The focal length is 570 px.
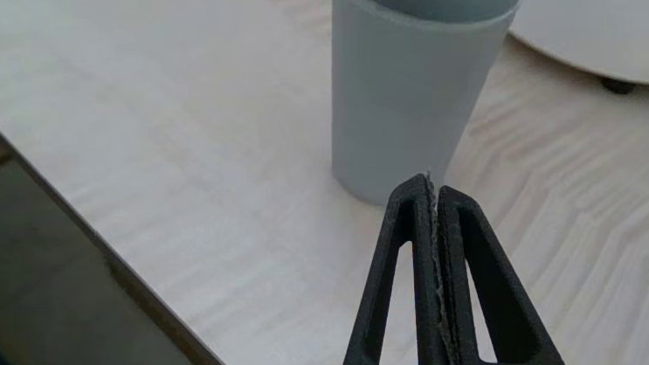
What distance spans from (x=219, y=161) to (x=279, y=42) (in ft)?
0.375

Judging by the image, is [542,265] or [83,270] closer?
[542,265]

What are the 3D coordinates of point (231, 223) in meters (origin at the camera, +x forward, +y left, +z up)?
(0.284, 0.045, -0.020)

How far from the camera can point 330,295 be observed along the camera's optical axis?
0.848ft

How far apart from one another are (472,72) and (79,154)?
20.7 centimetres

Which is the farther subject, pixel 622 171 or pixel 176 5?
pixel 176 5

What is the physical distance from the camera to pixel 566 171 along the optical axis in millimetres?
320

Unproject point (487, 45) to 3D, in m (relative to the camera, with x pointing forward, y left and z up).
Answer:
(0.220, -0.064, 0.053)

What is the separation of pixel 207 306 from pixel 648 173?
0.857 feet

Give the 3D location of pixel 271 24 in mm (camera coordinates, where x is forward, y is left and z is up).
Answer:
(402, 35, 108)

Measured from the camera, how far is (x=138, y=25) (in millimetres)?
392

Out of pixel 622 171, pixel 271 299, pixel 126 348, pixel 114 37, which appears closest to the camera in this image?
pixel 271 299

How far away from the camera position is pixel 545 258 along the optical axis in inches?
10.89

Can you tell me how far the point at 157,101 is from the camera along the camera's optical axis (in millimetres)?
342

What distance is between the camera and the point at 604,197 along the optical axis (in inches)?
12.11

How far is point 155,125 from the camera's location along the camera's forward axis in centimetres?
32.9

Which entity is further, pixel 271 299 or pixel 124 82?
pixel 124 82

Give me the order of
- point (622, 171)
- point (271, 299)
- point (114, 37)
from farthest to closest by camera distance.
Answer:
point (114, 37), point (622, 171), point (271, 299)

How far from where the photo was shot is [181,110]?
338mm

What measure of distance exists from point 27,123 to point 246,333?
17.9cm

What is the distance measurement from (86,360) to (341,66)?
1011mm

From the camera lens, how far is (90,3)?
1.333 ft

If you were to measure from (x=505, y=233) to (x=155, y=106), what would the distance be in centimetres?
20.9
